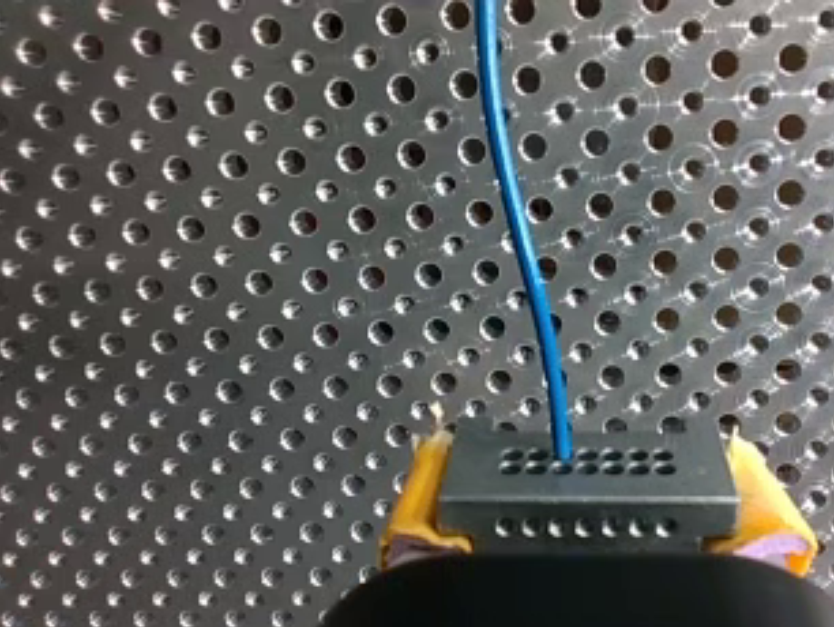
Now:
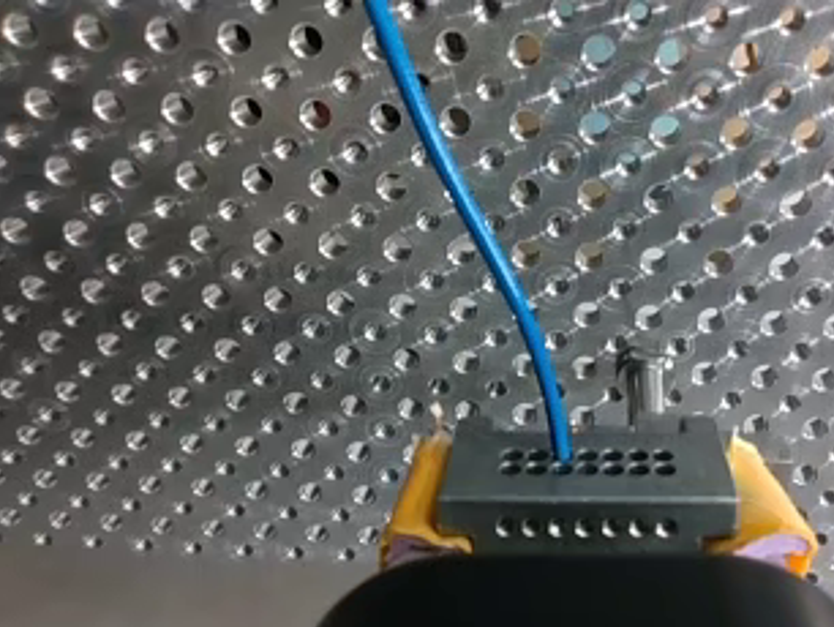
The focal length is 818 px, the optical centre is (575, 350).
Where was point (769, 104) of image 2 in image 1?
out of view
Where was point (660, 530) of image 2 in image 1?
moved
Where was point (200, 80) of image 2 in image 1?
out of view
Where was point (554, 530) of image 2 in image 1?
moved
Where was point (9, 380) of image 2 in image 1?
out of view
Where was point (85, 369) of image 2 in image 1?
out of view
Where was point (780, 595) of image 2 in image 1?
on the gripper
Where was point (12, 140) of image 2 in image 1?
out of view
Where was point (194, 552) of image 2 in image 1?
out of view
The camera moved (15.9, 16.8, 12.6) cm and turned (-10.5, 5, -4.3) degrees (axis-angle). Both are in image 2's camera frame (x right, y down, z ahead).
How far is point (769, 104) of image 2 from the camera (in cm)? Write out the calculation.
Same point in image 1: out of view, so can't triangulate
Depth ≈ 23.1 cm
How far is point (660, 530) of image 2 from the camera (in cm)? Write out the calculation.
Same point in image 1: it moved, so can't triangulate
Depth ≈ 11.2 cm
